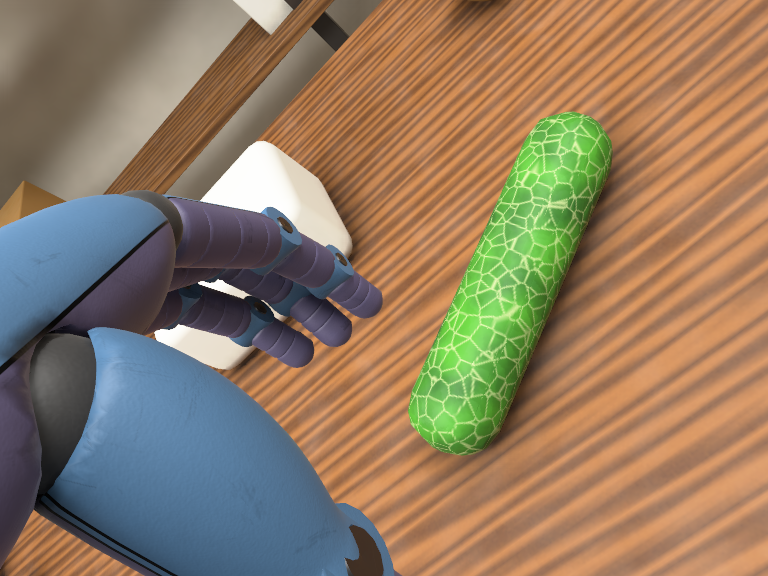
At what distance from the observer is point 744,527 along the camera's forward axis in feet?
1.269

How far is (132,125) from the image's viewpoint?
6.565ft

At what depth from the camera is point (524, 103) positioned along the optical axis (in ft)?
2.190

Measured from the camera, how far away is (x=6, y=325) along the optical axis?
7.6 centimetres

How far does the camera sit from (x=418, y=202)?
0.712 m

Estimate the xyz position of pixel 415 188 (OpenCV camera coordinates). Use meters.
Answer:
(0.039, -0.122, 0.726)

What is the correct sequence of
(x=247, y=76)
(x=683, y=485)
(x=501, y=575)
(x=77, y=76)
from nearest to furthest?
(x=683, y=485), (x=501, y=575), (x=247, y=76), (x=77, y=76)

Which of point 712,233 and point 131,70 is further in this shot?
point 131,70

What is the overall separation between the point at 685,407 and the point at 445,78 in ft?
1.696

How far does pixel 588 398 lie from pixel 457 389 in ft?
0.359

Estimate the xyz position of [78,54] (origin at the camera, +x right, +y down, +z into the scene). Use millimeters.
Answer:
(-934, -714, 1806)

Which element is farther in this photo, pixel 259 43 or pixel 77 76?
pixel 77 76

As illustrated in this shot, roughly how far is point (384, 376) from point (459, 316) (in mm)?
163

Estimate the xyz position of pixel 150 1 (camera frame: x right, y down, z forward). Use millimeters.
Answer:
(-704, -864, 1782)

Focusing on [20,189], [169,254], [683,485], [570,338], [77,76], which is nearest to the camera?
[169,254]

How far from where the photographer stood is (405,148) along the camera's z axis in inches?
30.30

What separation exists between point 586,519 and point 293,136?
0.734m

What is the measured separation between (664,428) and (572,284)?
0.491 feet

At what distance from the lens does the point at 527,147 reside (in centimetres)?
53.4

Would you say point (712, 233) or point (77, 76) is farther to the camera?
point (77, 76)

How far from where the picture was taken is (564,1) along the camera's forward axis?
693 millimetres

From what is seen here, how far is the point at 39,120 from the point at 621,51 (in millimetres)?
1879

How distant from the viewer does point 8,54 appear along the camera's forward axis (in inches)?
68.57
